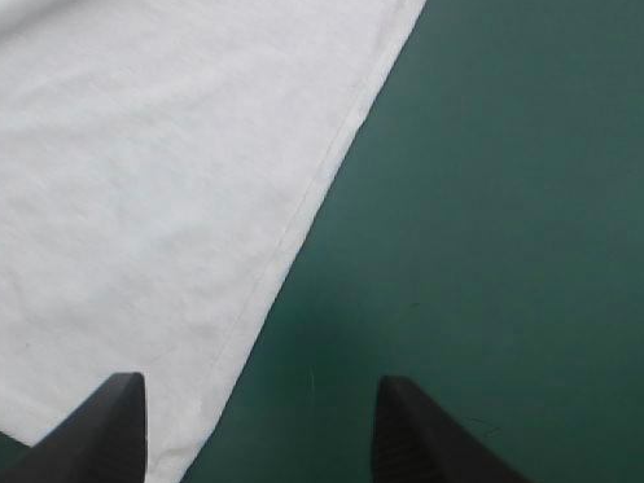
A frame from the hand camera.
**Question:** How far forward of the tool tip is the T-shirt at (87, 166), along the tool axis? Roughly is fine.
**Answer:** 0.19 m.

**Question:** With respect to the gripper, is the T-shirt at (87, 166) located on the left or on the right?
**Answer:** Left.

